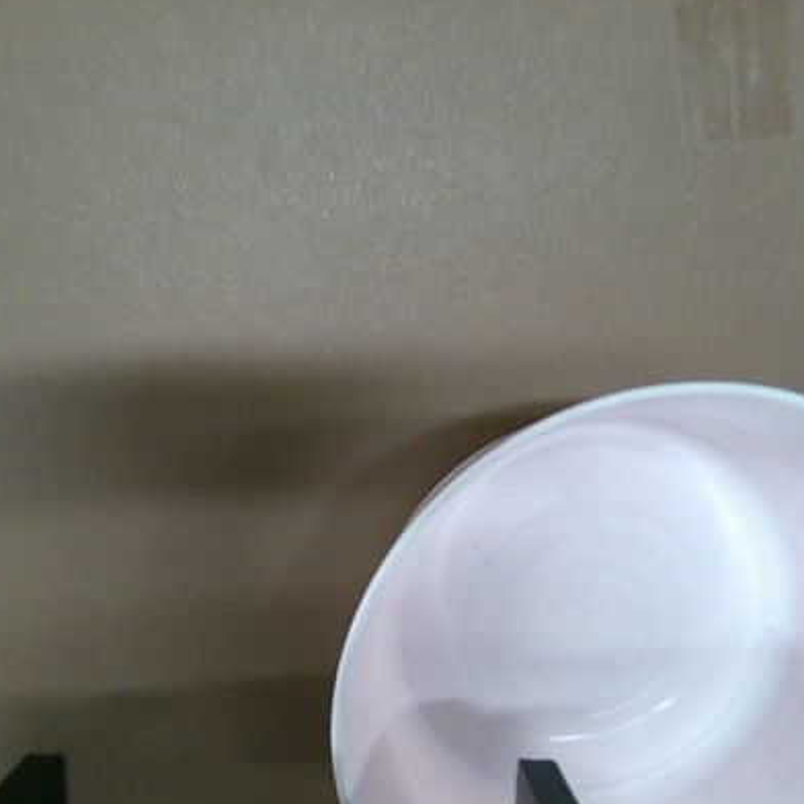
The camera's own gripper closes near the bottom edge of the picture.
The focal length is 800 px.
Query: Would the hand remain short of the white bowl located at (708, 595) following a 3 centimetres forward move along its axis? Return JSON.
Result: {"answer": false}
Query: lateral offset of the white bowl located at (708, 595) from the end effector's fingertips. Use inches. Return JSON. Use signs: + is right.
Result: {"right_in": 3.7}
